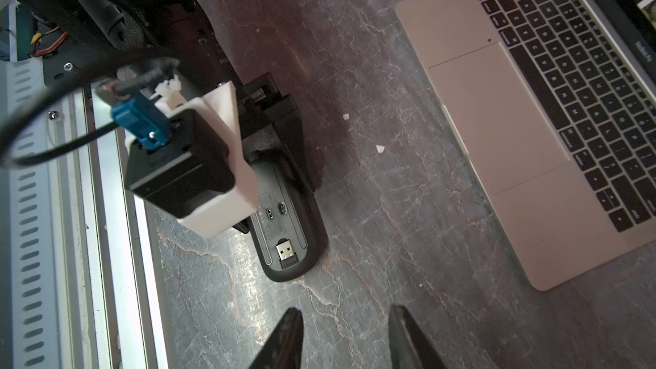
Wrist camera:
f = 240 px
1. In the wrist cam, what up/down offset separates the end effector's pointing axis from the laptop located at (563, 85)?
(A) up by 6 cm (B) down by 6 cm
(A)
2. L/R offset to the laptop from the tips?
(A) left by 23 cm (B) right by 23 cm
(B)
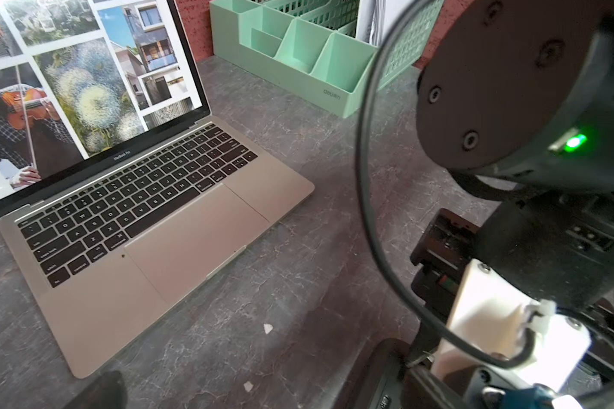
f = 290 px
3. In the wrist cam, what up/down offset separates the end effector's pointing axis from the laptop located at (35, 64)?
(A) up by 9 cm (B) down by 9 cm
(A)
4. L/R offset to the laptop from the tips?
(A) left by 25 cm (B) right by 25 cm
(A)
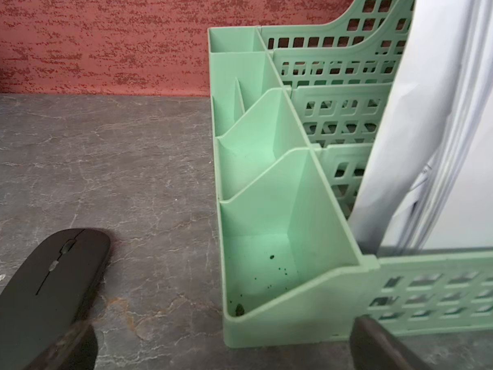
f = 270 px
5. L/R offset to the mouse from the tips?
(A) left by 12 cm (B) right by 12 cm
(A)
